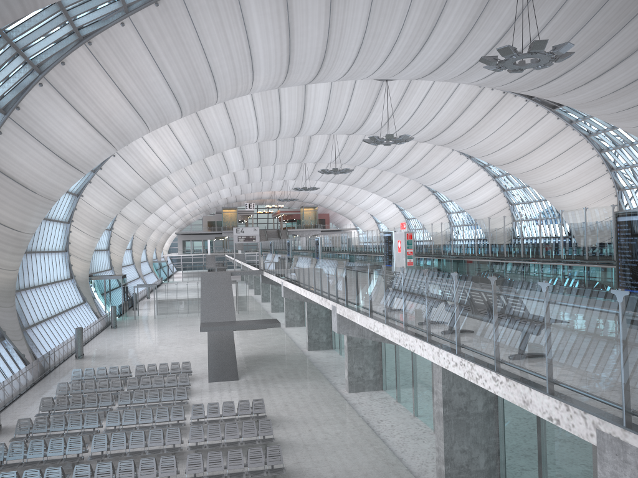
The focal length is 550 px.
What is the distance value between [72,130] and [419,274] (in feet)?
75.0

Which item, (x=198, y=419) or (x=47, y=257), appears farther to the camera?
(x=47, y=257)

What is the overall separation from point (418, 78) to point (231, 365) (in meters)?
21.8

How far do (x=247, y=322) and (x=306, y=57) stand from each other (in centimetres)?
1428

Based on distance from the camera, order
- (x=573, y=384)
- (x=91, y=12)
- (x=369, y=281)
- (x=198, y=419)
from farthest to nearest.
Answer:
(x=91, y=12), (x=198, y=419), (x=369, y=281), (x=573, y=384)

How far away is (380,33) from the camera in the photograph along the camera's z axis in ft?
93.9

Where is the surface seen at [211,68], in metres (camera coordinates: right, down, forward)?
(-5.34, -8.46, 27.44)

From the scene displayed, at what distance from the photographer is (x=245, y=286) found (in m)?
52.5

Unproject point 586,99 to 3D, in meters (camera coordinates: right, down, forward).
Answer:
(17.75, -9.24, 36.64)

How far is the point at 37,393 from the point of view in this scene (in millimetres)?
25144

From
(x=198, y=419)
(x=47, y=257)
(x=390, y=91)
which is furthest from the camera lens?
(x=390, y=91)

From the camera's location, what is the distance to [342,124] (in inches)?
1939

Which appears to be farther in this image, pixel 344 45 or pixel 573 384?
pixel 344 45

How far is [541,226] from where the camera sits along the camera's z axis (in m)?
15.8

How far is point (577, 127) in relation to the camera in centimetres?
4798

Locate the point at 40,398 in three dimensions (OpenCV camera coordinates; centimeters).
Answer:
(-1225, 702, 2428)

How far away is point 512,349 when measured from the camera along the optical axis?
5.77 m

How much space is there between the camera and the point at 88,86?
975 inches

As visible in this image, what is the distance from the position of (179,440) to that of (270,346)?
59.4 ft

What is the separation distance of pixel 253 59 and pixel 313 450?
19355 millimetres

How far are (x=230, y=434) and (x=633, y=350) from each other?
15099 mm

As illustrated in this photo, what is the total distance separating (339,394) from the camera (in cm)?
2352

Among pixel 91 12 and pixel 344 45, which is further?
pixel 344 45
